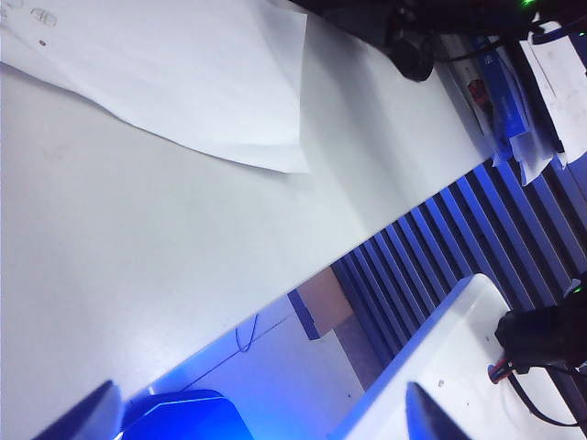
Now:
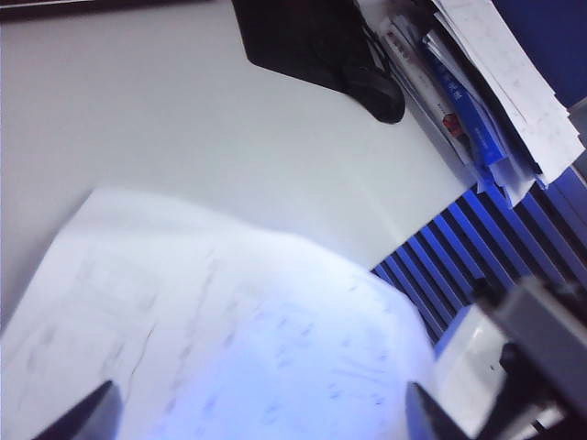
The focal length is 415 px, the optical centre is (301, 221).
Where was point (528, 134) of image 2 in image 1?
[556, 109]
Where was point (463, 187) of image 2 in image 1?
[480, 158]
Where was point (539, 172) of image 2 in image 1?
[561, 151]
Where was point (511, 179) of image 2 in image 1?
[528, 155]
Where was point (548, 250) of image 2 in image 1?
[550, 234]
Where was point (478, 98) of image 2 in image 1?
[509, 66]
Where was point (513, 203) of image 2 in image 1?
[527, 181]
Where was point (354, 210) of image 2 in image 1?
[370, 166]
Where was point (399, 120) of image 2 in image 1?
[425, 79]
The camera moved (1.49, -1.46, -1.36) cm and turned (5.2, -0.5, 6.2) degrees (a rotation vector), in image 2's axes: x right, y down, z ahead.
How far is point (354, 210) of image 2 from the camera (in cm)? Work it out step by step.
Match in image 1: (370, 166)
Lens distortion: small
Without the rotation = (370, 166) rotated by (-5.2, 0.5, -6.2) degrees = (369, 197)
Shift in x = 369 − 354 = 15 px
Pixels from centre = 369 − 301 = 68 px
Depth = (focal length × move right − pixels from centre × move ahead) / shift = (415 × 1.49 − 68 × (-1.36)) / 15 = (618.35 − (-92.48)) / 15 = 710.83 / 15 = 47.4 cm
